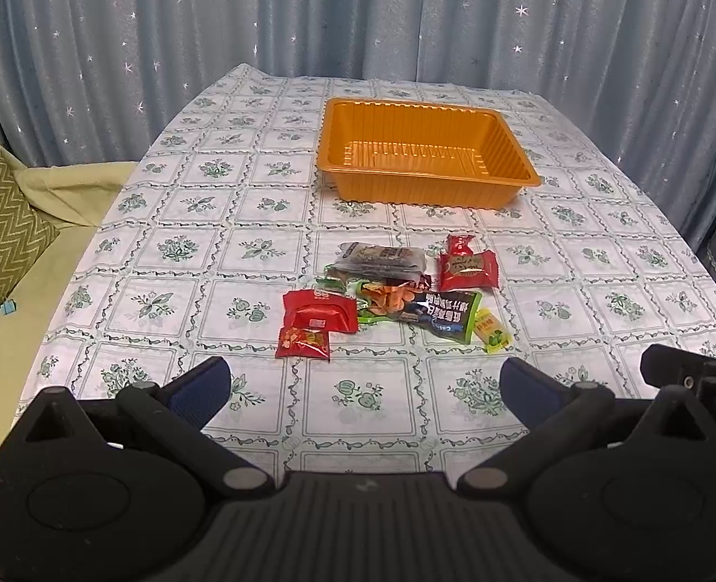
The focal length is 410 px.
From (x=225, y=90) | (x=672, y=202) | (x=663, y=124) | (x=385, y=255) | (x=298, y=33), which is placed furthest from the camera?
(x=672, y=202)

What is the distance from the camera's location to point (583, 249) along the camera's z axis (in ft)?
1.533

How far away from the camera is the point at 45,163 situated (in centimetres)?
100.3

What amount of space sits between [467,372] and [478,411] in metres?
0.038

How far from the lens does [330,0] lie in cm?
80.3

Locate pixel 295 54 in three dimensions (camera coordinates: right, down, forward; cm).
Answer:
(-15.6, -56.8, 87.3)

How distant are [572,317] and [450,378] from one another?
15.7 centimetres

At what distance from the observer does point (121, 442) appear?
3.41 inches

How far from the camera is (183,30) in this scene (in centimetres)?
78.9

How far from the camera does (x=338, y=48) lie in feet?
2.929

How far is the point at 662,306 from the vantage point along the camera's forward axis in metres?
0.397

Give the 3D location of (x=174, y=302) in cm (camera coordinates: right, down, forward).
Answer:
(-18.2, 1.4, 38.0)

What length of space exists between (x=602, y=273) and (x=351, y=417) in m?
0.346

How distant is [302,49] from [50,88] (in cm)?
75.4

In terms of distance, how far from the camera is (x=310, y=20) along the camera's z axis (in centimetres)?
82.1

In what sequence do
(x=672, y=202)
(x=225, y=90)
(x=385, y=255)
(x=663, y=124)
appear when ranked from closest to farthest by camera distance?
1. (x=385, y=255)
2. (x=225, y=90)
3. (x=663, y=124)
4. (x=672, y=202)

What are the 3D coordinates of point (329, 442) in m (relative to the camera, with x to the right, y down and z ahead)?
(-0.022, 0.113, 0.294)

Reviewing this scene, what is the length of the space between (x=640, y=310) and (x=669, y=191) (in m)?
1.184

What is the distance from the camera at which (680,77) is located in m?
0.883

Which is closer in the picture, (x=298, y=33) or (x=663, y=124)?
(x=298, y=33)

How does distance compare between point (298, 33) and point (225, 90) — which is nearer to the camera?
point (225, 90)

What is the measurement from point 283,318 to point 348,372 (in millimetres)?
81

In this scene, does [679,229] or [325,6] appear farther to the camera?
[679,229]
